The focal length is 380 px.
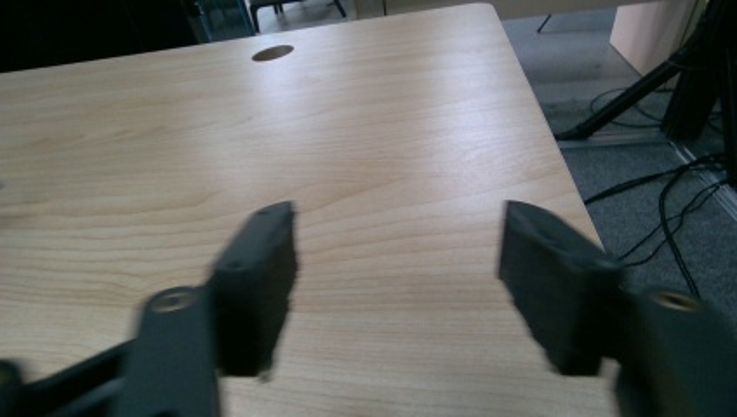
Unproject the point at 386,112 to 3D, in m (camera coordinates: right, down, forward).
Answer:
(0.014, -0.070, 0.275)

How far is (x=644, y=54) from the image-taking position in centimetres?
166.6

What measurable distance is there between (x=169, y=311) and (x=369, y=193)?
150 mm

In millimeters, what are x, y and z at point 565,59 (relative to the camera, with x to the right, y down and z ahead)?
(1040, -779, 1973)

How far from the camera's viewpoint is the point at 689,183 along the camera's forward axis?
1167 mm

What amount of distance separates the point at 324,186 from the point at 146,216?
109 mm

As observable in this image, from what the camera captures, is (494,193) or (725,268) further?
(725,268)

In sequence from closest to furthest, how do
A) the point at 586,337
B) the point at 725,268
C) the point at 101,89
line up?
the point at 586,337
the point at 101,89
the point at 725,268

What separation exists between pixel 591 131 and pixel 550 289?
162.4 cm

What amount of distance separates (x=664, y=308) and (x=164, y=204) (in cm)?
24.5

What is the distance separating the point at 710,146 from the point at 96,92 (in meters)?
1.685

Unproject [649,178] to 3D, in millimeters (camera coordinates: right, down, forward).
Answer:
(911, -97, 1214)

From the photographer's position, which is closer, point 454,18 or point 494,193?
point 494,193

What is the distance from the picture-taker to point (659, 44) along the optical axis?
1555 millimetres

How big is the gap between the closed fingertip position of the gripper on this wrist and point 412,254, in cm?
6.0

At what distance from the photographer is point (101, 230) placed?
22.3 cm

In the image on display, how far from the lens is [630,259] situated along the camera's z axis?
997 mm

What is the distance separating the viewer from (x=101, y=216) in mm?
234

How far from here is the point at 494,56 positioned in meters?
0.321

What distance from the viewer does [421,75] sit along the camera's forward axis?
0.315 metres

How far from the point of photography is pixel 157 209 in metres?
0.230

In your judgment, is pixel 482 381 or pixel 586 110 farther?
pixel 586 110

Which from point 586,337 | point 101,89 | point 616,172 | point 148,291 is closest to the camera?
point 586,337

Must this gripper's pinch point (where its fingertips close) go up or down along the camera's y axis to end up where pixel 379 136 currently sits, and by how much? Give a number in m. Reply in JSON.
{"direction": "up", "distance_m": 0.054}

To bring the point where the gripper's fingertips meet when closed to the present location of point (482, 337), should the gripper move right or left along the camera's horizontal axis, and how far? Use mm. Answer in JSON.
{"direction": "right", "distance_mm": 32}

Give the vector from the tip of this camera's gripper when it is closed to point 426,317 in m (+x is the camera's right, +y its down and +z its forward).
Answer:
(0.014, 0.035, 0.032)

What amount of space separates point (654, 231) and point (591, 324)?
1.246 meters
